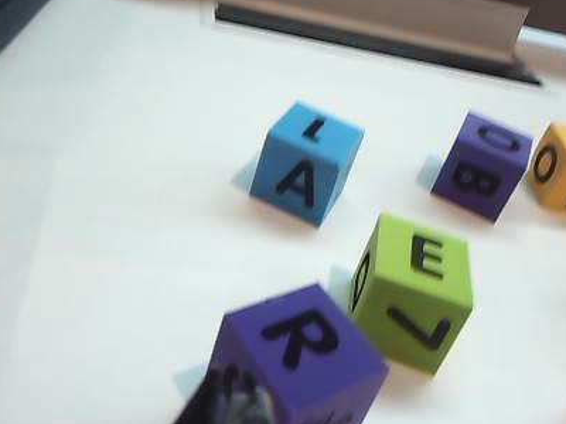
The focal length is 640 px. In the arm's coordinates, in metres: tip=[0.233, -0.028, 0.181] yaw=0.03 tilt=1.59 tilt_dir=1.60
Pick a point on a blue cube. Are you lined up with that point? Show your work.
Blue cube: at (309, 151)
Going straight down, the gripper lands: below the image
Offset right in the image ≈ 0.042 m
Offset up in the image ≈ 0.271 m
Image right, in the arm's axes = (cos(yaw), sin(yaw)) = (cos(0.03), sin(0.03)) = (1.000, 0.030)
Image up, in the arm's axes = (-sin(yaw), cos(yaw)) = (-0.030, 1.000)
Move = offset right · image right + offset up · image up = 0.042 · (1.000, 0.030) + 0.271 · (-0.030, 1.000) = (0.034, 0.272) m
Target = tip + move = (0.233, -0.028) + (0.034, 0.272) = (0.267, 0.244) m
Distance to move = √(0.034² + 0.272²) = 0.274 m
Lined up (within 0.02 m)? 0.274 ≥ 0.02, so no
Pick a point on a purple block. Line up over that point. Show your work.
Purple block: at (484, 166)
Going straight down, the gripper lands: below the image
Offset right in the image ≈ 0.171 m
Offset up in the image ≈ 0.322 m
Image right, in the arm's axes = (cos(yaw), sin(yaw)) = (cos(0.03), sin(0.03)) = (1.000, 0.030)
Image up, in the arm's axes = (-sin(yaw), cos(yaw)) = (-0.030, 1.000)
Move = offset right · image right + offset up · image up = 0.171 · (1.000, 0.030) + 0.322 · (-0.030, 1.000) = (0.161, 0.327) m
Target = tip + move = (0.233, -0.028) + (0.161, 0.327) = (0.394, 0.299) m
Distance to move = √(0.161² + 0.327²) = 0.364 m
Already lined up (within 0.02 m)? 0.364 ≥ 0.02, so no
